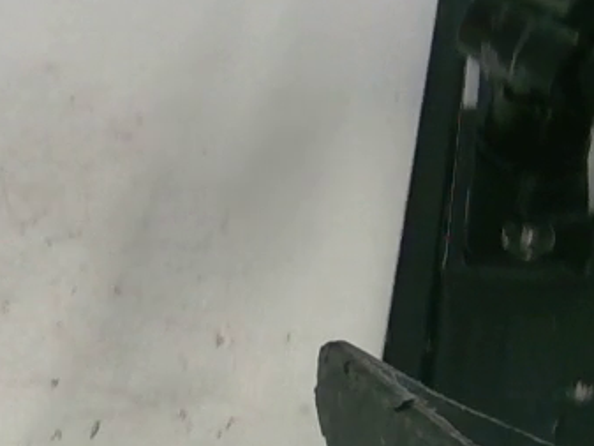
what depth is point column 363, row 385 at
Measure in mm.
Looks like 125mm.
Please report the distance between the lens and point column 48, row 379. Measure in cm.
I'd estimate 46.4cm.
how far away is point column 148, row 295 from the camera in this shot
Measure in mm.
It's roughly 505mm from the lens.
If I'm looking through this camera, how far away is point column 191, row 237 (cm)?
Roughly 53.5cm.
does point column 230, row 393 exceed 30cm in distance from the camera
yes
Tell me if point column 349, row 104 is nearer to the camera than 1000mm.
yes
